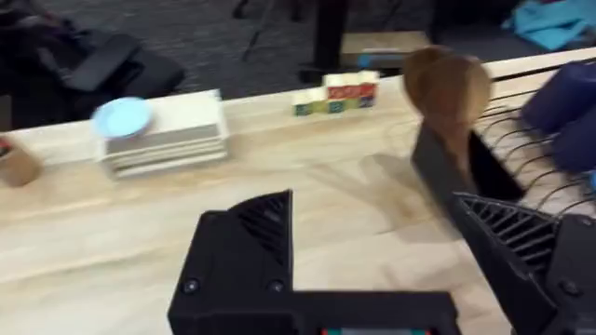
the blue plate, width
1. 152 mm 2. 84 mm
2.
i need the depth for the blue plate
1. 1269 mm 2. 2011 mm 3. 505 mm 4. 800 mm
3.
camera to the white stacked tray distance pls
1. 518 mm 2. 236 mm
1.
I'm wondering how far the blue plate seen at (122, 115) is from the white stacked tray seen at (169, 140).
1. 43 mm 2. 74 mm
2.
